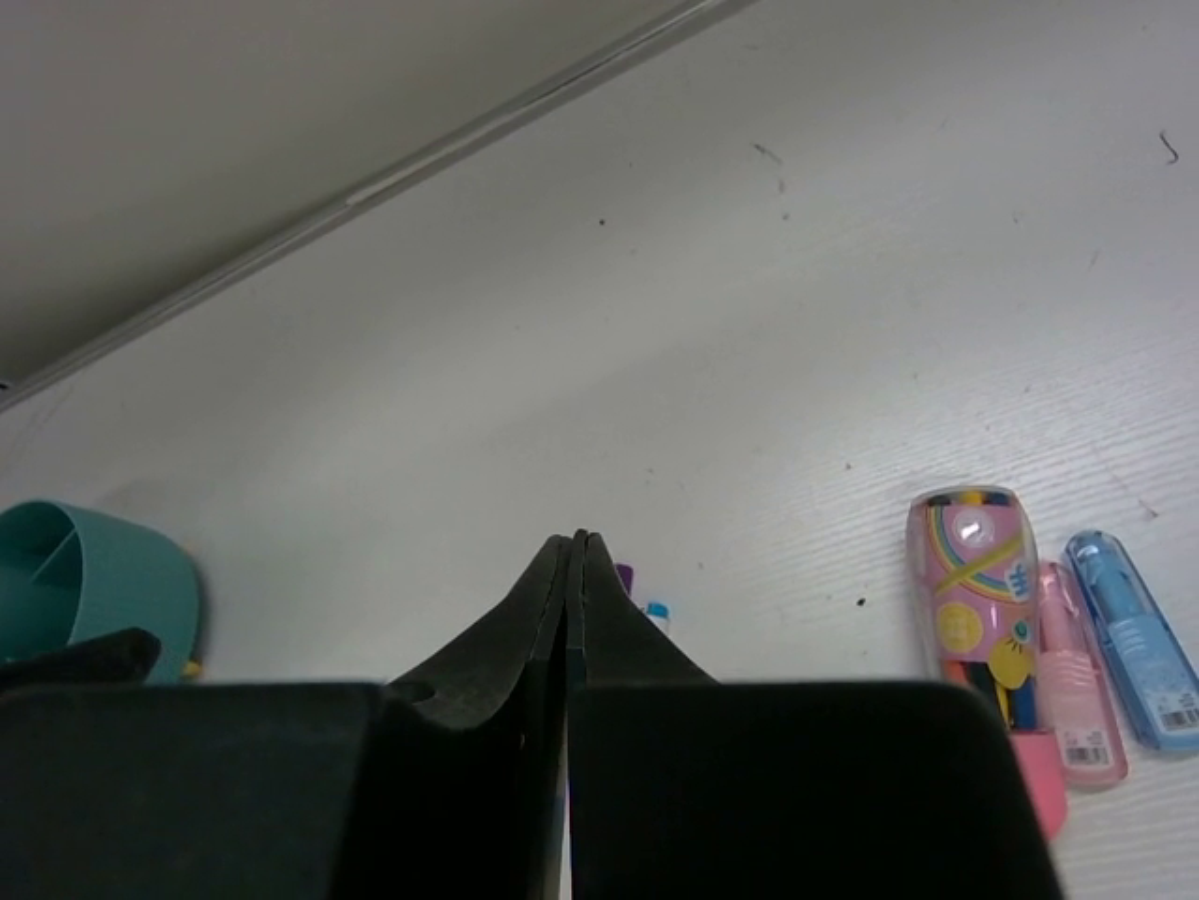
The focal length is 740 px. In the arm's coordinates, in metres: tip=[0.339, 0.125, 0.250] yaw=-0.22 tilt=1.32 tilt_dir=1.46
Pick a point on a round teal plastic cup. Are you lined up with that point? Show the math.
Round teal plastic cup: pixel (85, 572)
Spot straight below the gripper: (794, 680)
Gap right in the image ≈ -0.369 m
Gap up in the image ≈ 0.070 m
Image right, in the arm's axes = (cos(yaw), sin(yaw)) = (cos(-0.22), sin(-0.22)) = (0.976, -0.218)
Image up, in the arm's axes = (-sin(yaw), cos(yaw)) = (0.218, 0.976)
Move = gap right × image right + gap up × image up = -0.369 × (0.976, -0.218) + 0.070 × (0.218, 0.976) = (-0.345, 0.149) m
Goal = tip + move = (0.339, 0.125) + (-0.345, 0.149) = (-0.006, 0.274) m
Distance to move = √((-0.345)² + 0.149²) = 0.376 m
Lined up (within 0.02 m)? 0.376 ≥ 0.02, so no
